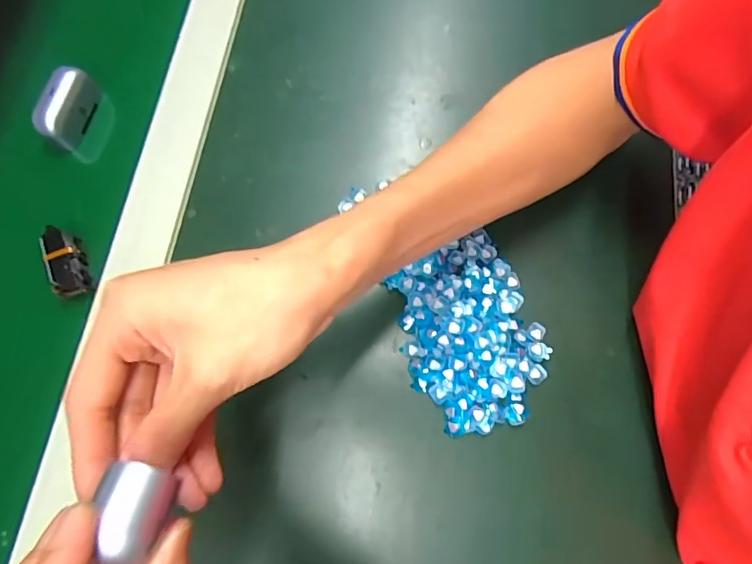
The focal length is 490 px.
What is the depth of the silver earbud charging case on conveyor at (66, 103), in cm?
36.3
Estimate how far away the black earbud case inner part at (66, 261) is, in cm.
33.2
